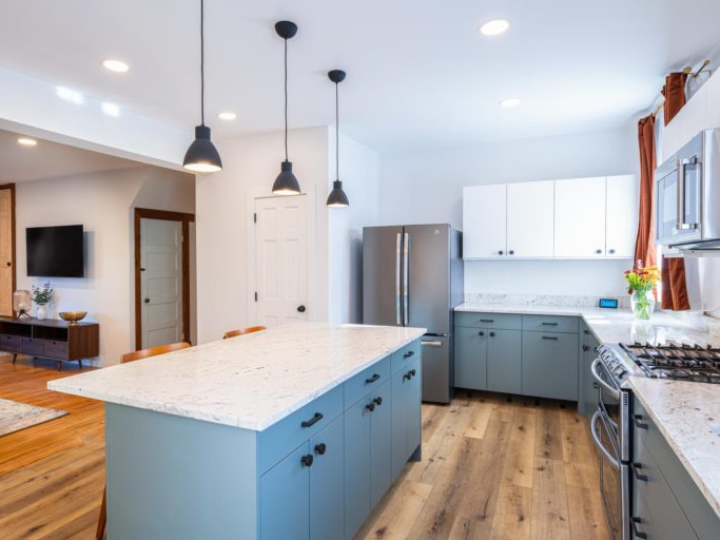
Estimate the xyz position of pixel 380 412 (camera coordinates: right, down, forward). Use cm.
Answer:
(10, 73, 233)

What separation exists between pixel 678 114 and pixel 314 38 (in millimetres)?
2085

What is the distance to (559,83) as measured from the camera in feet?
10.7

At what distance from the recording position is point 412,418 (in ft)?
9.51

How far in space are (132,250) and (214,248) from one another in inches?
68.8

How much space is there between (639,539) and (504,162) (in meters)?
3.78

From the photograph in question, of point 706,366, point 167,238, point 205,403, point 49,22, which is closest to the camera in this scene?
point 205,403

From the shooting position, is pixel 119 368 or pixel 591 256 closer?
pixel 119 368

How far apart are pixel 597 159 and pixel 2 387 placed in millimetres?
6671

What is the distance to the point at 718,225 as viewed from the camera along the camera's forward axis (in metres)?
1.83

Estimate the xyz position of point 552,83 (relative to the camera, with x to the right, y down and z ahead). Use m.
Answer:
(1.35, -1.31, 3.27)

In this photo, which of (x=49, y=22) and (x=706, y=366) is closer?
(x=706, y=366)

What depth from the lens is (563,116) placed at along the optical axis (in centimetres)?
401

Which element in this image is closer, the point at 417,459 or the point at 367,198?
the point at 417,459

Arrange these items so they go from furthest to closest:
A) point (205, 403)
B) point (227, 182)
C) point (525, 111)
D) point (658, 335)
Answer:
1. point (227, 182)
2. point (525, 111)
3. point (658, 335)
4. point (205, 403)

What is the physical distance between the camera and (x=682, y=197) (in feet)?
6.55

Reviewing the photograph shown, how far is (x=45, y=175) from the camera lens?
6.08m

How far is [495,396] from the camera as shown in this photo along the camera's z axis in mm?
4568

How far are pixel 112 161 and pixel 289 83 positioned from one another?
10.5 feet

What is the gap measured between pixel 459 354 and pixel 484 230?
1.23m

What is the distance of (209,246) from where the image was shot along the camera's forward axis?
470 cm

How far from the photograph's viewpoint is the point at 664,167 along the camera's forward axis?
7.63 feet

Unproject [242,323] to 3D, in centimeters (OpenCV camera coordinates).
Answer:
(-118, 53, 453)
